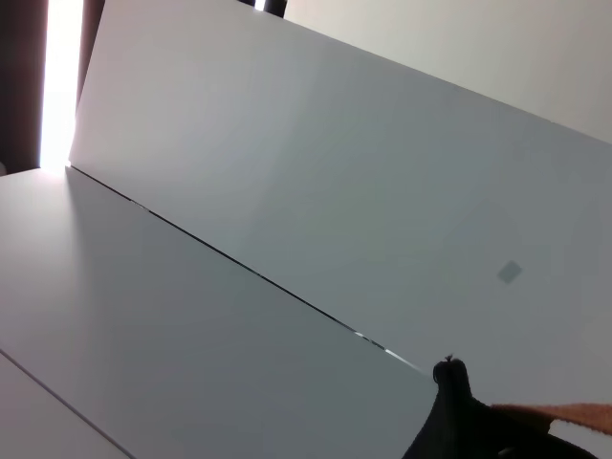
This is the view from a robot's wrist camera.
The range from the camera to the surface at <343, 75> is 846 mm.
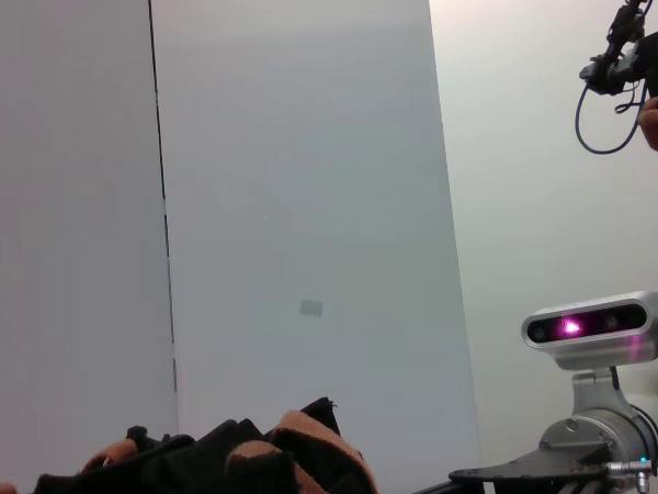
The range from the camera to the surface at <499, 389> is 1728 mm.
